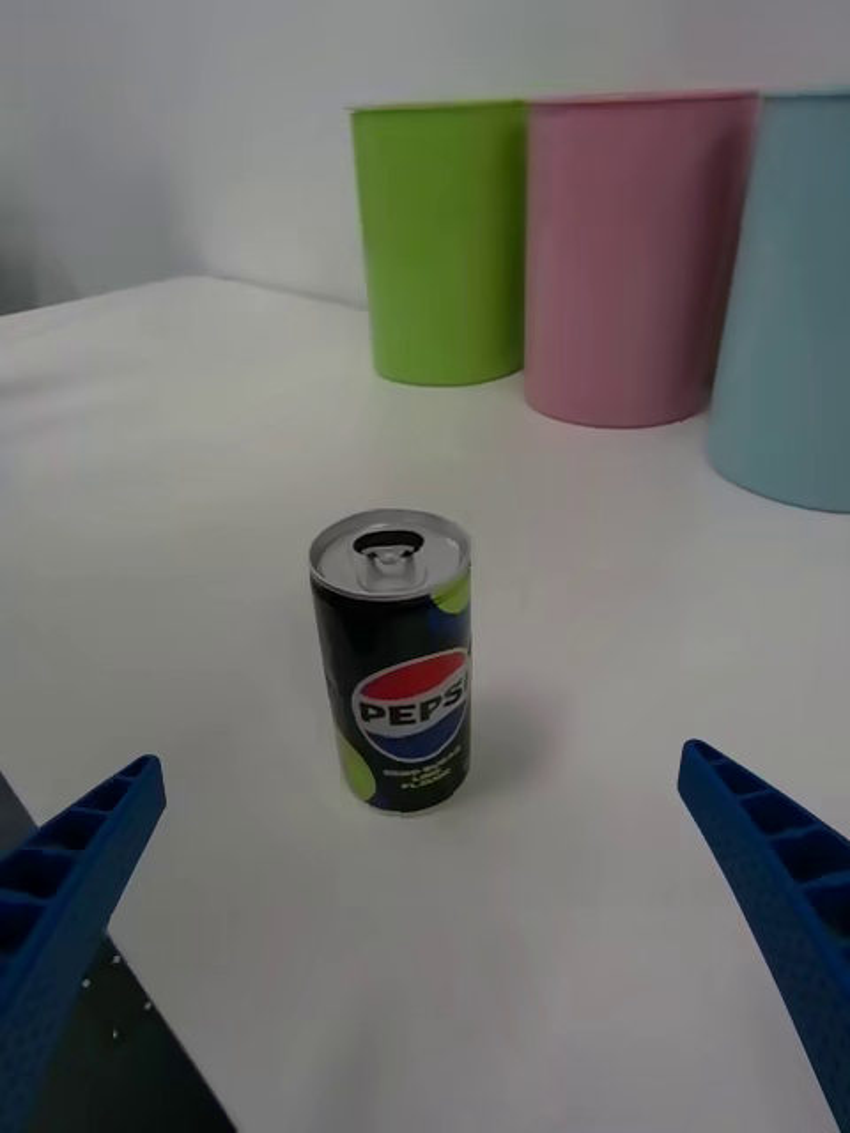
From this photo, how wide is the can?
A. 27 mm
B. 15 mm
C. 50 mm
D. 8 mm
C. 50 mm
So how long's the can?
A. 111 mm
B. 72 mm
A. 111 mm
